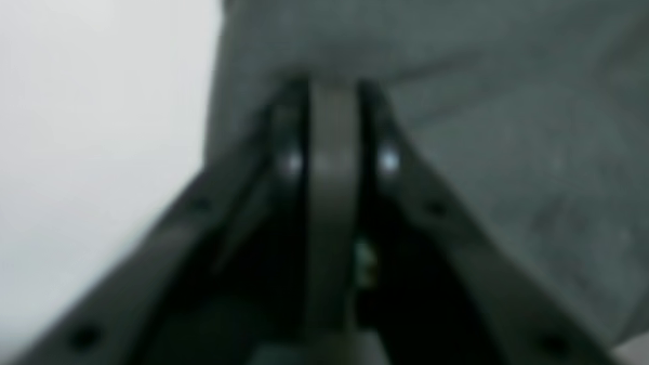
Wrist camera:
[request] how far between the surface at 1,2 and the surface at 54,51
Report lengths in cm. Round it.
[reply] Around 1 centimetre, point to point.
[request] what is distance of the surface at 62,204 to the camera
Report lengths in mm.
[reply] It's about 87 millimetres away.
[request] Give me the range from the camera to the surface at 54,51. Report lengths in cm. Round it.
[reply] I'd say 8 centimetres.
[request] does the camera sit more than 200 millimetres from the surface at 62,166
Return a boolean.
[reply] false
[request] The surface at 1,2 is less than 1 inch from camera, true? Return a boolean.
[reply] false
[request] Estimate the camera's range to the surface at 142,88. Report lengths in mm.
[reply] Its depth is about 90 millimetres.
